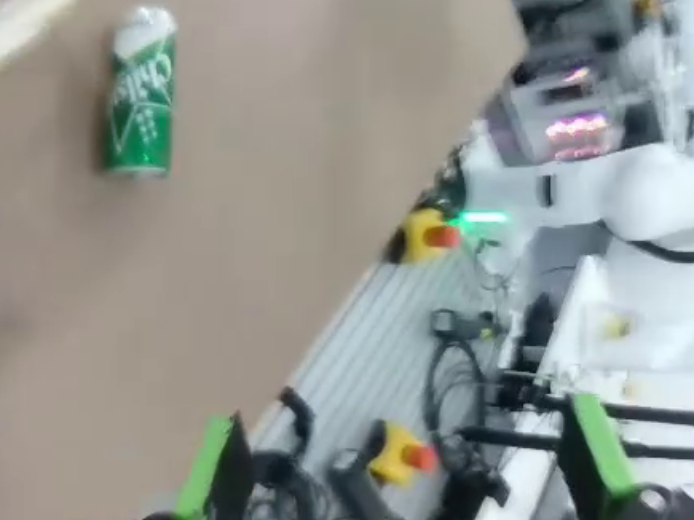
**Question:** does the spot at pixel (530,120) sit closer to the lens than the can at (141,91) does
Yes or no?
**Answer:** no

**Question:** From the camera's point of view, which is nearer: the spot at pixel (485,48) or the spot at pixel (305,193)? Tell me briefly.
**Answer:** Closer: the spot at pixel (305,193)

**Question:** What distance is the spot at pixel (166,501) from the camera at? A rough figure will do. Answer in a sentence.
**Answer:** Its depth is about 46 centimeters.

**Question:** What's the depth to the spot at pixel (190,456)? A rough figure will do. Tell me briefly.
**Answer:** Approximately 49 centimeters.

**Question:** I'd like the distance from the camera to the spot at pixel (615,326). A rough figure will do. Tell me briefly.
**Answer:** Approximately 126 centimeters.

